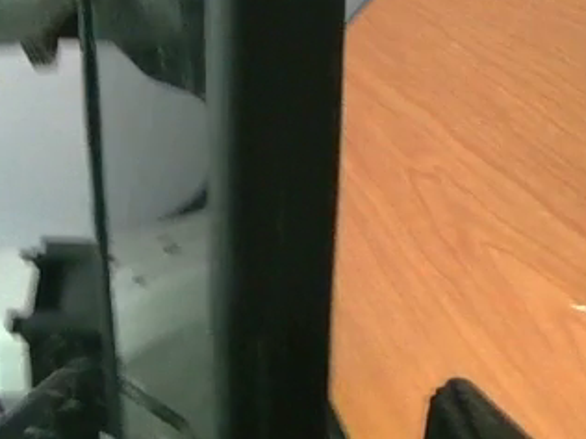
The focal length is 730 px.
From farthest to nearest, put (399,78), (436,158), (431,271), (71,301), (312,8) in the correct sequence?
(399,78), (436,158), (431,271), (71,301), (312,8)

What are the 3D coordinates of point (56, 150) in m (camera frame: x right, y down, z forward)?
(-0.223, -0.065, 0.670)

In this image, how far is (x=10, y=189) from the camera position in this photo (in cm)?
67.8

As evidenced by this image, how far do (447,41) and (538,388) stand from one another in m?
0.25

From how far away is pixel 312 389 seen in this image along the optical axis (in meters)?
0.07

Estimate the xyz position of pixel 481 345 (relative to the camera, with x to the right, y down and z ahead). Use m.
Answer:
(0.090, 0.060, 0.361)

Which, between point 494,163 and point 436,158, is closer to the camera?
point 494,163

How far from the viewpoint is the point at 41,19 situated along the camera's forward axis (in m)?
0.13

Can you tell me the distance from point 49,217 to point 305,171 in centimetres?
68.9

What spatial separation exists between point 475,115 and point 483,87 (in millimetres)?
21

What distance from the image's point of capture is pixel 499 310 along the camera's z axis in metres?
0.36

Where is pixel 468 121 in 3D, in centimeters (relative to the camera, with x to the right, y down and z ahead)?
(10.5, -6.0, 44.0)

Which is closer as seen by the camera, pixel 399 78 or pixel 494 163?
pixel 494 163

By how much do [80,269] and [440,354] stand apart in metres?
0.20

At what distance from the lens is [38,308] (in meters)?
0.37

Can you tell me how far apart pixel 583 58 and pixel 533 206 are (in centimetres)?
9.1

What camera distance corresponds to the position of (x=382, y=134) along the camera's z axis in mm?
496

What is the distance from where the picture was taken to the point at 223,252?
0.207ft

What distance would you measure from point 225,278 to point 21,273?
1.158ft

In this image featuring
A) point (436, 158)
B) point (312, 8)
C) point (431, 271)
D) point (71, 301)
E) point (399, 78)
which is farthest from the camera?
point (399, 78)

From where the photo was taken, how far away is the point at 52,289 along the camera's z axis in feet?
1.25

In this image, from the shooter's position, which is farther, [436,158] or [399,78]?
[399,78]

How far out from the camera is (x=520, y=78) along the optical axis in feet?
1.39
